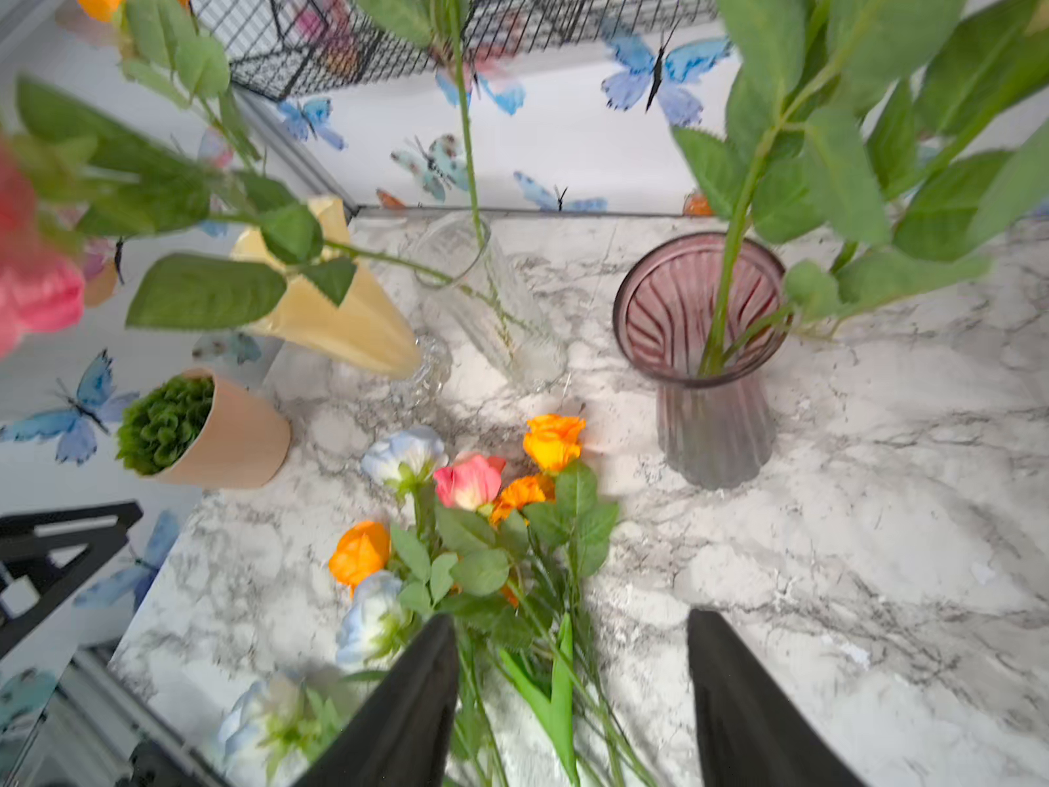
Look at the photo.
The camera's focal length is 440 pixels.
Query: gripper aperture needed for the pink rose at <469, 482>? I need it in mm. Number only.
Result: 61
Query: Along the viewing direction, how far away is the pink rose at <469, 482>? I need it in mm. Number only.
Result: 406
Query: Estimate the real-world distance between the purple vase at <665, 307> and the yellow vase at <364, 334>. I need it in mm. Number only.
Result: 306
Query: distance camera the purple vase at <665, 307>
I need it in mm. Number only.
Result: 283
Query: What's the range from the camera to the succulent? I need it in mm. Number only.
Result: 513
